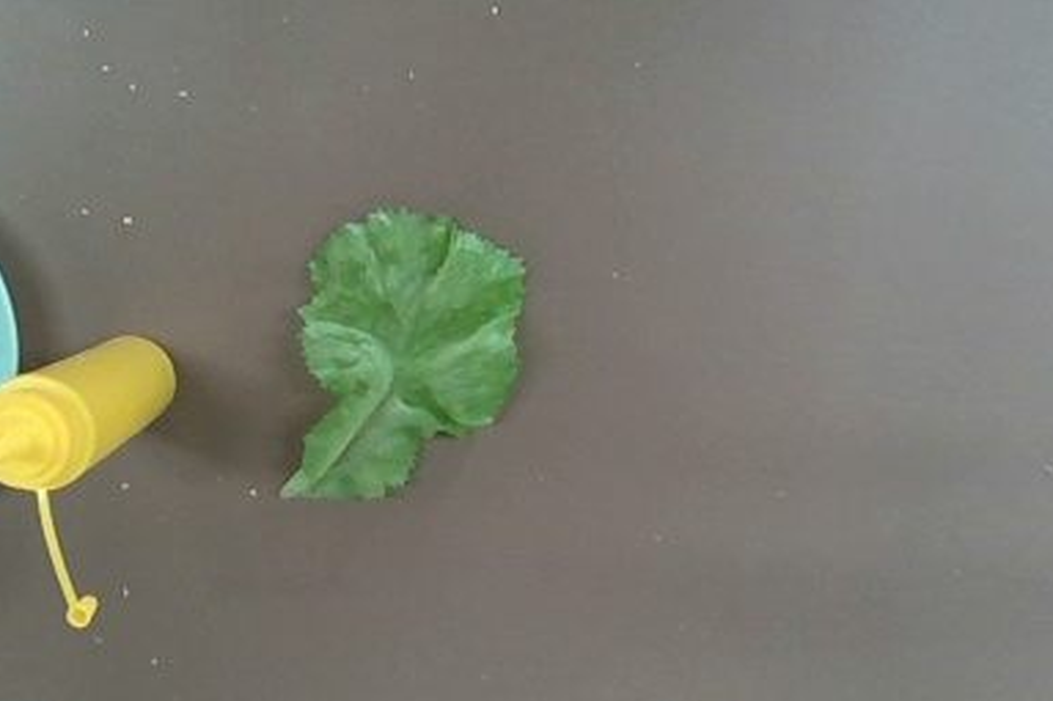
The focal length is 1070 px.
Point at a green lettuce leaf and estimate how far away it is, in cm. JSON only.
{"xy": [411, 320], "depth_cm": 54.7}
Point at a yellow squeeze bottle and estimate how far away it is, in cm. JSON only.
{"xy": [56, 419], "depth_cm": 41.2}
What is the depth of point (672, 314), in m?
0.56
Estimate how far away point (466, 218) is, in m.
0.55
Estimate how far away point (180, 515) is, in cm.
57.6
